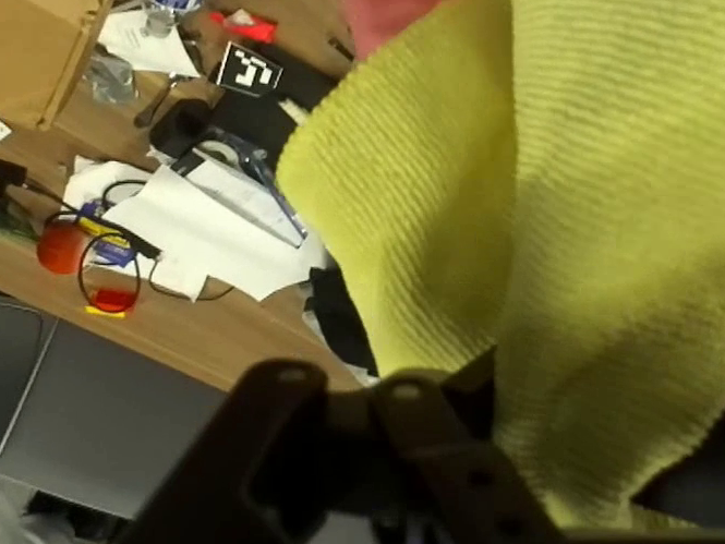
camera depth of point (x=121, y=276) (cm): 141
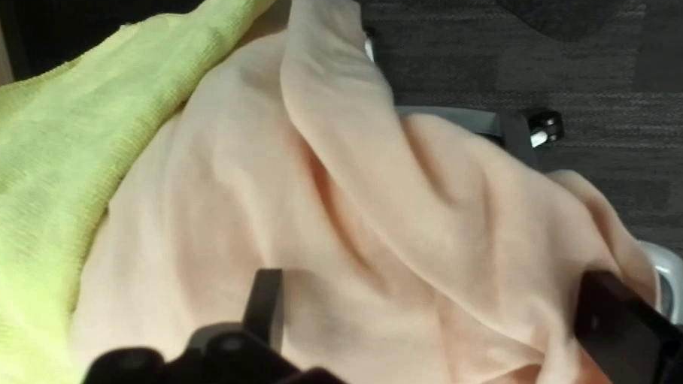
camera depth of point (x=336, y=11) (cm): 24
